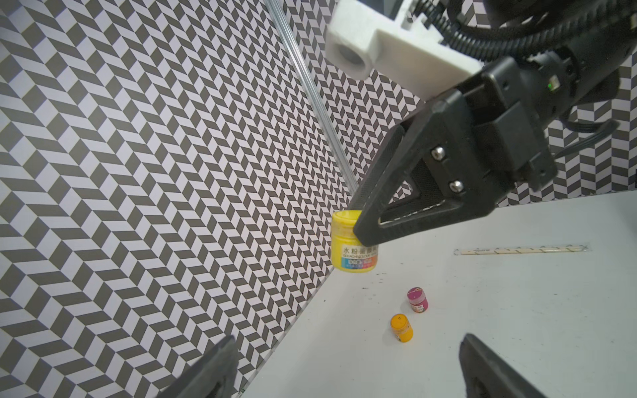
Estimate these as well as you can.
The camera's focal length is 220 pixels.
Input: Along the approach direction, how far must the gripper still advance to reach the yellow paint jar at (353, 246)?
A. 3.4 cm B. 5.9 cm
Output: B.
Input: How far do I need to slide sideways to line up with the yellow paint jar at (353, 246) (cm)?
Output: 1.0 cm right.
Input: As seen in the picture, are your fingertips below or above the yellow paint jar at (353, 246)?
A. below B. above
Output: A.
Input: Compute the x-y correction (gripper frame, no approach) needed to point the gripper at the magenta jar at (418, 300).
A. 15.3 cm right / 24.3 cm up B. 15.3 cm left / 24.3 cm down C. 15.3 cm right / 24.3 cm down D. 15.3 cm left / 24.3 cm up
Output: C.
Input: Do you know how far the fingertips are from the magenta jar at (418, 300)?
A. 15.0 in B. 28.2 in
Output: A.
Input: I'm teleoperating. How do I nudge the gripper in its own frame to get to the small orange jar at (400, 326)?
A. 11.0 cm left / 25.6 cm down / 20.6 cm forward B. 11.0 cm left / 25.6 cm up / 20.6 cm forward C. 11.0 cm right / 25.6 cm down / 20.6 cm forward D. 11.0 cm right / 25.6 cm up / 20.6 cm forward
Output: C.
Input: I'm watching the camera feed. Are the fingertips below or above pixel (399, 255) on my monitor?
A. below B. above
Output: A.
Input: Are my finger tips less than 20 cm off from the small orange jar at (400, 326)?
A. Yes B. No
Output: B.
